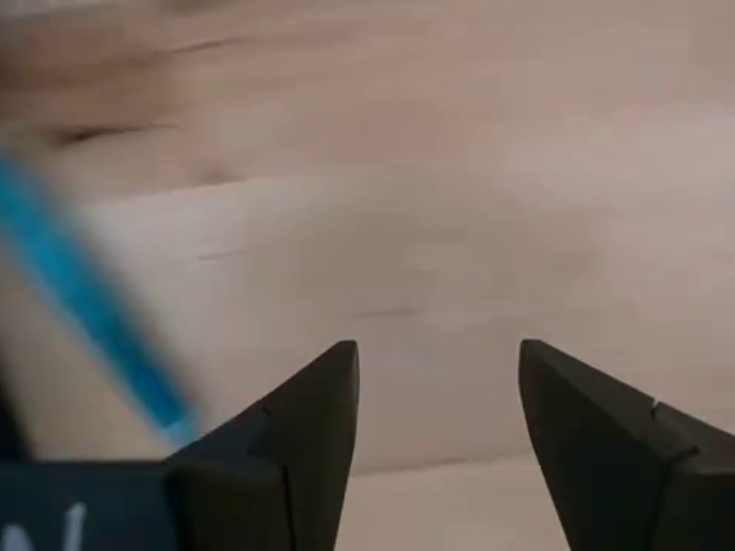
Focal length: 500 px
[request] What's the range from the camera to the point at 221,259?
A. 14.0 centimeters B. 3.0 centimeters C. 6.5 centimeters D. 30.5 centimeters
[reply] A
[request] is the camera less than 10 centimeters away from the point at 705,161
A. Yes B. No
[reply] B
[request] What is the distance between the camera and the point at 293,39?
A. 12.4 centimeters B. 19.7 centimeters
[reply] A
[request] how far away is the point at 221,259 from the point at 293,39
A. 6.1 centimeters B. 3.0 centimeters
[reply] A
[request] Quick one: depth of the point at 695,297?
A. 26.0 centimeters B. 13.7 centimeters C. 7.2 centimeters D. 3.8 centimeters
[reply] B
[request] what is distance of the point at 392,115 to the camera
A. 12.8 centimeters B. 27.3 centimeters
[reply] A
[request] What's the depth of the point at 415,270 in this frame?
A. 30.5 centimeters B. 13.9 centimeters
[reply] B
